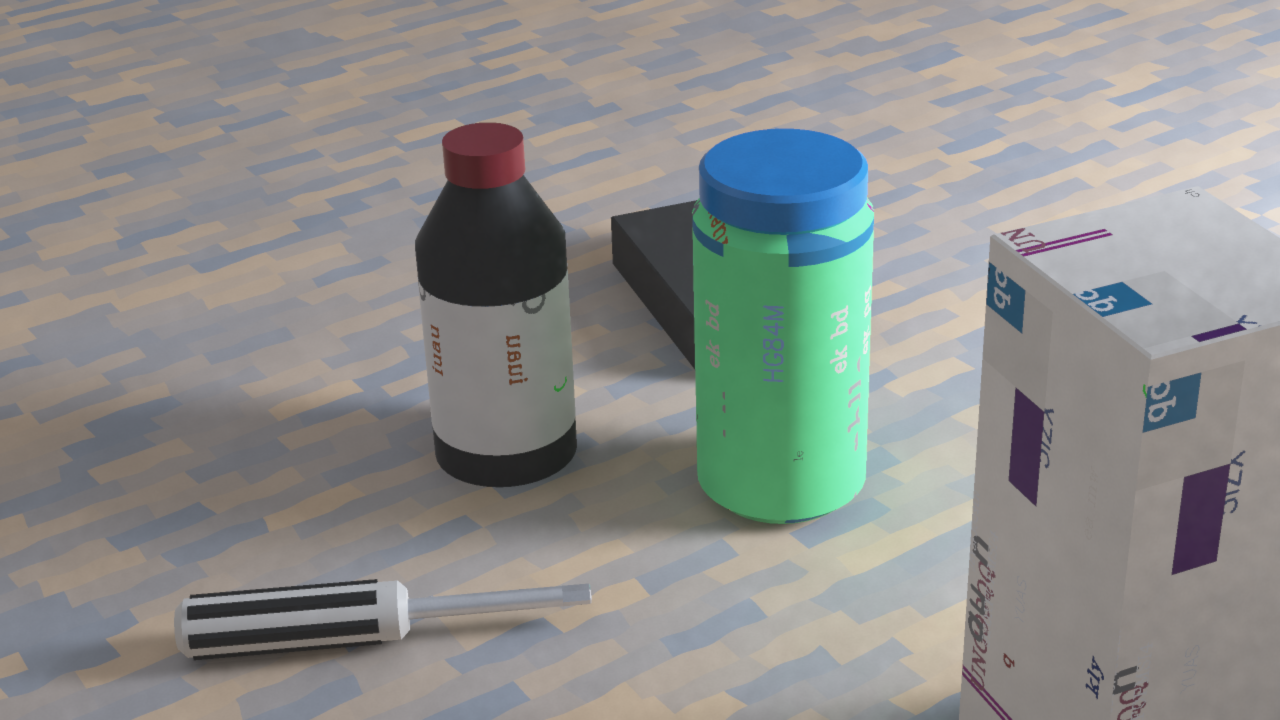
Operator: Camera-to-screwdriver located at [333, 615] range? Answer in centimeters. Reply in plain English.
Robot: Roughly 69.3 cm.
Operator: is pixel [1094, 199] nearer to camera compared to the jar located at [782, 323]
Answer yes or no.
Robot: no
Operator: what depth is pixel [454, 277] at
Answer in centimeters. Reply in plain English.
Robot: Estimated at 74.4 cm.
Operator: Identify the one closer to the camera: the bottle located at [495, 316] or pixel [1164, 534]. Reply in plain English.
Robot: The closer one is pixel [1164, 534].
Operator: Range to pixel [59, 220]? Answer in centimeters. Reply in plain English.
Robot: I'd estimate 100.3 cm.
